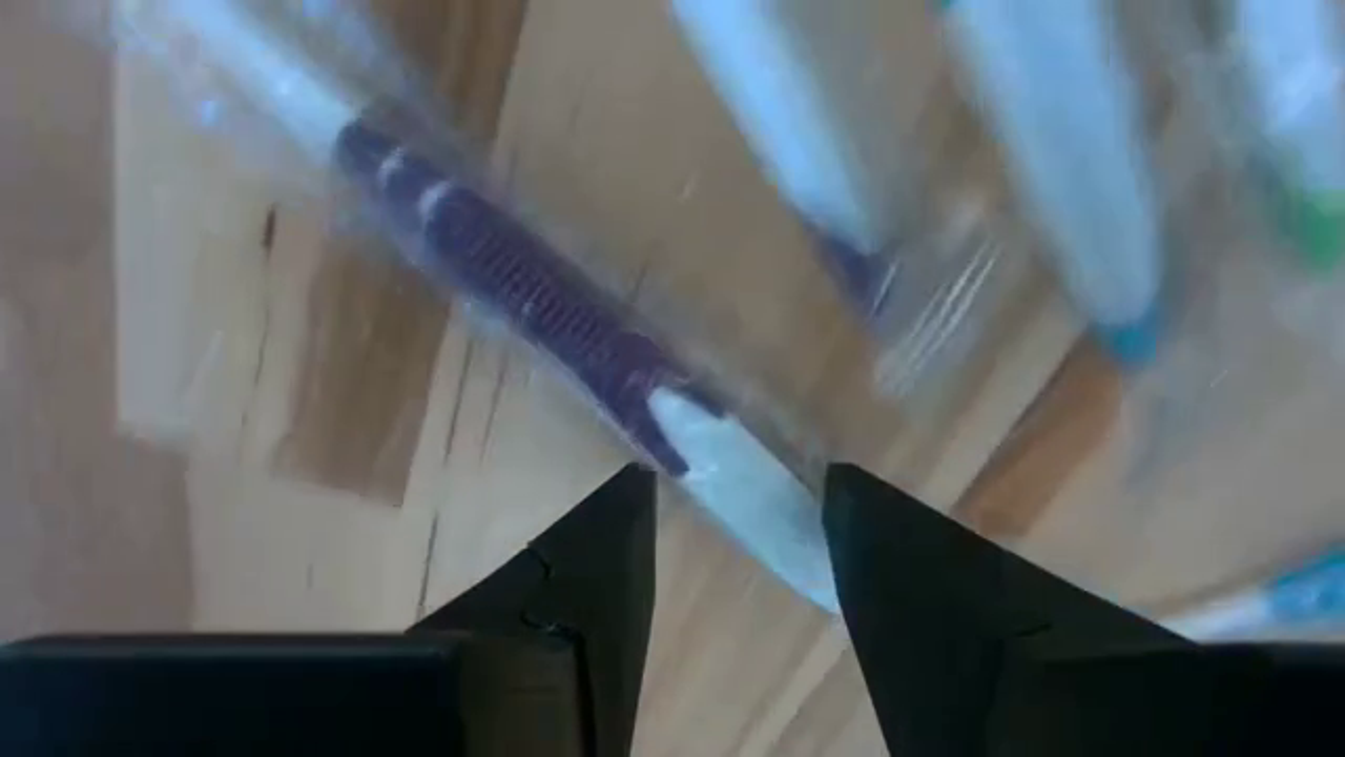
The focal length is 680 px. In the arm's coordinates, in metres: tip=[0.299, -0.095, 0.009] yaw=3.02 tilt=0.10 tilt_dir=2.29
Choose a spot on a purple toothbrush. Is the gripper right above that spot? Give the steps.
Purple toothbrush: at (507, 276)
Where the gripper would land: (738, 495)
Error right in the image ~ -0.034 m
Error up in the image ~ 0.037 m
Image right, in the arm's axes = (cos(yaw), sin(yaw)) = (cos(3.02), sin(3.02)) = (-0.993, 0.121)
Image up, in the arm's axes = (-sin(yaw), cos(yaw)) = (-0.121, -0.993)
Move = error right * image right + error up * image up = -0.034 * (-0.993, 0.121) + 0.037 * (-0.121, -0.993) = (0.029, -0.041) m
Goal = tip + move = (0.299, -0.095) + (0.029, -0.041) = (0.328, -0.136) m
Length of the move = sqrt(0.029**2 + (-0.041)**2) = 0.050 m
Lined up (within 0.02 m)? 0.050 >= 0.02, so no
